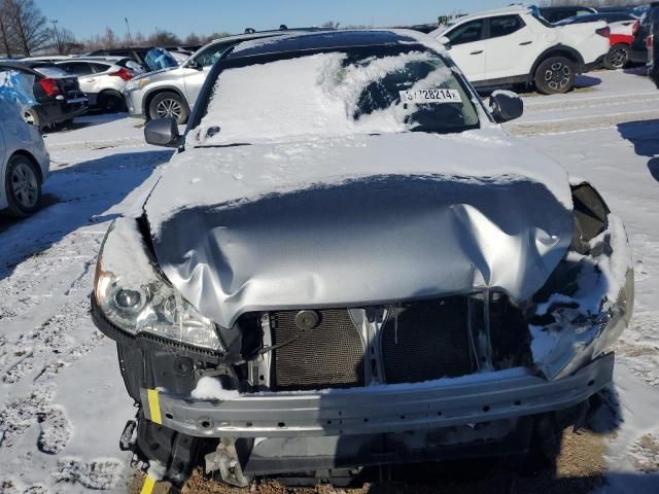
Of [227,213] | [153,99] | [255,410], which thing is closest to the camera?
[255,410]

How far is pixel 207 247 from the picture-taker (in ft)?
6.46

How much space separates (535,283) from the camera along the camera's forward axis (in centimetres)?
192

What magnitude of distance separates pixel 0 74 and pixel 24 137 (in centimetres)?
559

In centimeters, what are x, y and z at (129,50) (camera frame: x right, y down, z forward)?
(-711, -697, 2014)

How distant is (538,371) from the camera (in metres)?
1.84

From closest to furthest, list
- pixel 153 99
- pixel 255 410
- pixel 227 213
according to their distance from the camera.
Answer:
pixel 255 410 < pixel 227 213 < pixel 153 99

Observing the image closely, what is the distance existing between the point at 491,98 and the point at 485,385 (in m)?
2.56

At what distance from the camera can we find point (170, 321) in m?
1.92

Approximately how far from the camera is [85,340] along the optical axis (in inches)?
142

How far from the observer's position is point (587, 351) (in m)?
1.88

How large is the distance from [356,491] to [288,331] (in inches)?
31.4

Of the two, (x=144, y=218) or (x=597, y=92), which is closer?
(x=144, y=218)

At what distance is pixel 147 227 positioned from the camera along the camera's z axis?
221 centimetres

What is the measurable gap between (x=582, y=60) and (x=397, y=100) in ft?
34.0

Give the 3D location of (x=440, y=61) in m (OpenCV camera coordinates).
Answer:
(0.71, -1.20, 3.65)

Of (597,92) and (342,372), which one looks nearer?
(342,372)

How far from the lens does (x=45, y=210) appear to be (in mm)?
6664

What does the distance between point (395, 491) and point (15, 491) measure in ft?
5.20

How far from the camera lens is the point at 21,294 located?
439 cm

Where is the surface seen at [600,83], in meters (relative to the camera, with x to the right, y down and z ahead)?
(6.37, -3.83, 13.30)

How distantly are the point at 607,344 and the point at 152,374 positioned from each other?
157 centimetres
